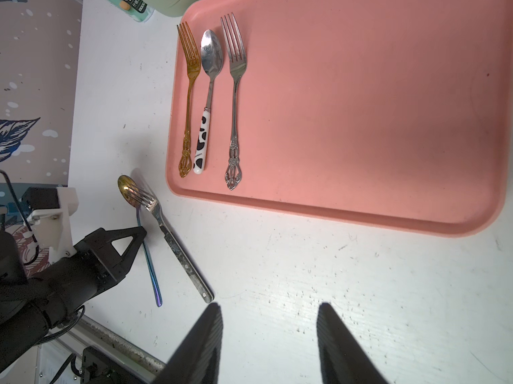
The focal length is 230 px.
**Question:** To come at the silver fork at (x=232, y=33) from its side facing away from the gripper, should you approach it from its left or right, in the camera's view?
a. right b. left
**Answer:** b

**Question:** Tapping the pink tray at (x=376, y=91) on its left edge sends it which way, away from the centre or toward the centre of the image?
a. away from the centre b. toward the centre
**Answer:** a

